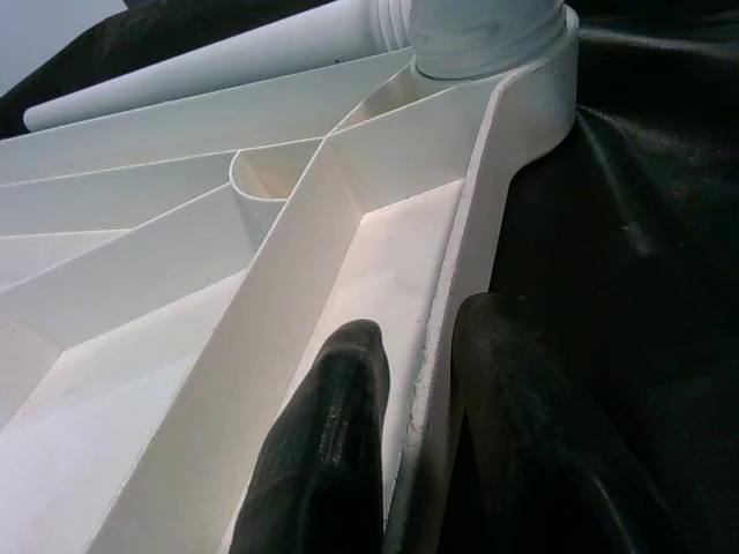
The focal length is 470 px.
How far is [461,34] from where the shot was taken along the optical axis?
0.535 ft

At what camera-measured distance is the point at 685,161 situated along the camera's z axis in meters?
0.155

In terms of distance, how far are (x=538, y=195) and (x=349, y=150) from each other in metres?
0.075

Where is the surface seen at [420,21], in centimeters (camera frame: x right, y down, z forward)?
(1.7, -9.5, 17.1)

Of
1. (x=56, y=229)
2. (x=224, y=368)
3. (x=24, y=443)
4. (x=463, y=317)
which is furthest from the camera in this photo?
(x=56, y=229)

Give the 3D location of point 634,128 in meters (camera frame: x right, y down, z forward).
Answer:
(0.098, -0.056, 0.174)

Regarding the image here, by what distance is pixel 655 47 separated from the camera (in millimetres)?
190

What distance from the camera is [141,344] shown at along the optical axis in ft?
0.667

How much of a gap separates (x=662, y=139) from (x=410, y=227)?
0.314 feet

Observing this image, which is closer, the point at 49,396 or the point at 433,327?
the point at 433,327

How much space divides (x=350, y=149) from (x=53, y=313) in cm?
15.3

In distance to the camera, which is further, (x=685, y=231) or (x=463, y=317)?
(x=685, y=231)

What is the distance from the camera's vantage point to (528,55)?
0.542ft

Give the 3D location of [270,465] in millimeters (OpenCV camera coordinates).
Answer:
(-14, 26, 63)

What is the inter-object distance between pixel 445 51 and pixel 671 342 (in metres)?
0.125

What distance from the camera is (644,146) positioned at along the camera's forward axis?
0.166 metres

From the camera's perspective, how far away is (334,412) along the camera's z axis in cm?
6.6

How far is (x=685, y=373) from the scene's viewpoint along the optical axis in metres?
0.109

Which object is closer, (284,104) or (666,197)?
(666,197)

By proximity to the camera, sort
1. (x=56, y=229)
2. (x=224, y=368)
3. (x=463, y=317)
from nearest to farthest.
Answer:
1. (x=463, y=317)
2. (x=224, y=368)
3. (x=56, y=229)

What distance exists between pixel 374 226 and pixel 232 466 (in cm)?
10.8

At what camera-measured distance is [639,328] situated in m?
0.121

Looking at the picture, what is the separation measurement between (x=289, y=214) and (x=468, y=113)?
7.9 cm
